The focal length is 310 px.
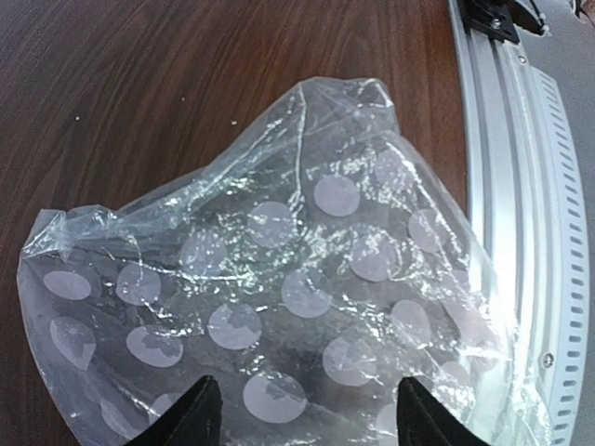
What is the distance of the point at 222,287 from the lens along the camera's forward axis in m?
0.152

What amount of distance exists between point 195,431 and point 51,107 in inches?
9.49

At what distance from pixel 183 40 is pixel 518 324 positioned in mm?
308

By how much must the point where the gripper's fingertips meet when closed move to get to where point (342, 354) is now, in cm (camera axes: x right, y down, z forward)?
(1.8, 0.8, 5.5)

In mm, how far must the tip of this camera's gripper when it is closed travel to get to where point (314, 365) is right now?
53

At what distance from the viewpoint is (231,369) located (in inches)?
5.47

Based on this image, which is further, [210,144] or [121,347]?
[210,144]

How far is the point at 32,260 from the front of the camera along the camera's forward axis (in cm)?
13.2

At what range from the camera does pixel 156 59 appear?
187mm

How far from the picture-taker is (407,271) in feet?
0.540

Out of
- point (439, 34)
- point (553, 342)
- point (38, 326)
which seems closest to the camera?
point (38, 326)

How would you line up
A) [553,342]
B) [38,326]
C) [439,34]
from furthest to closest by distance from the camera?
[439,34] > [553,342] > [38,326]

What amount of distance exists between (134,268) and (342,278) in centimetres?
11.1

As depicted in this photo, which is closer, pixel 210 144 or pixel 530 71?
pixel 210 144

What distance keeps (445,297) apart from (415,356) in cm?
3.8

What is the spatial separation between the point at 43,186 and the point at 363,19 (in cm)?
27.4

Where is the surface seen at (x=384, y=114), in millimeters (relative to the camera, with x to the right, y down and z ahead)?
(52, -77, 191)

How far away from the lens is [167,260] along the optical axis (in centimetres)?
15.2

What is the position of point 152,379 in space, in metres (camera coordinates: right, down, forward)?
(-0.074, 0.071, 0.127)

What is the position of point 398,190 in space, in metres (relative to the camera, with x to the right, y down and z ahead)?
(0.055, -0.025, 0.177)

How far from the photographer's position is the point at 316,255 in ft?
0.530

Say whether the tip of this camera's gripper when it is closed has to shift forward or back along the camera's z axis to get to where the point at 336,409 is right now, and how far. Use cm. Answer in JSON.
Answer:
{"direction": "forward", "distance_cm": 4.4}

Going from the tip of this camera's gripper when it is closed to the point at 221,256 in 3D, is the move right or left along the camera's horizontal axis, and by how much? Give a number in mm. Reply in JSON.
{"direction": "left", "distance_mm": 44}

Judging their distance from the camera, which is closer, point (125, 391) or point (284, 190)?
point (125, 391)

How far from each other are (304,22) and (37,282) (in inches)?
10.10

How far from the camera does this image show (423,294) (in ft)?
0.532

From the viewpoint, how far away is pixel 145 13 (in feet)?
0.661
